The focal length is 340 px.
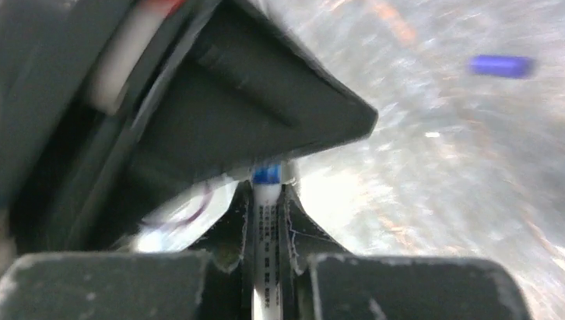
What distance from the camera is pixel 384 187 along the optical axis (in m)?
0.28

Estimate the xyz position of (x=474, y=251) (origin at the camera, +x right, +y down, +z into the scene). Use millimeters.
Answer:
(128, 61, 229)

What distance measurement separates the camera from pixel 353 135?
0.410 ft

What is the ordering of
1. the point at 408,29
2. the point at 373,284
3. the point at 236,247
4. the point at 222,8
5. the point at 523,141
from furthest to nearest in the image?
the point at 408,29 > the point at 523,141 > the point at 222,8 > the point at 236,247 > the point at 373,284

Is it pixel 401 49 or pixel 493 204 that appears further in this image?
pixel 401 49

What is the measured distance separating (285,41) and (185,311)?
0.327 feet

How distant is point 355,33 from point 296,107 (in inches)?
8.90

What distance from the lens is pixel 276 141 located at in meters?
0.11

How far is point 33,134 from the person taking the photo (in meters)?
0.07

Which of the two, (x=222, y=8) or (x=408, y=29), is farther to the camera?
(x=408, y=29)

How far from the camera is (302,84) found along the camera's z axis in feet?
0.38

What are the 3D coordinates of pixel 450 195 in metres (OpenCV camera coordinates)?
(0.119, 0.025, 0.242)

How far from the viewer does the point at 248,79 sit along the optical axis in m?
0.11

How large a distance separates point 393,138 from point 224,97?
20.2cm

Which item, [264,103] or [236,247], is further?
[264,103]

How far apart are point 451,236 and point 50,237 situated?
240 millimetres

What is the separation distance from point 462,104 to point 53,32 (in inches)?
9.63

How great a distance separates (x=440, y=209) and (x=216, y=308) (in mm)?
242

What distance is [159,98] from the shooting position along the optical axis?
0.291ft

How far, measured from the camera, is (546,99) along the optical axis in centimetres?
20.5

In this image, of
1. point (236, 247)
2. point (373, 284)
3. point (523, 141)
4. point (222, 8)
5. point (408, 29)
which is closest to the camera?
point (373, 284)

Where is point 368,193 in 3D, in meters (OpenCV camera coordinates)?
(0.073, 0.028, 0.289)

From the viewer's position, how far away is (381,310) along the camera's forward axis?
0.102 ft
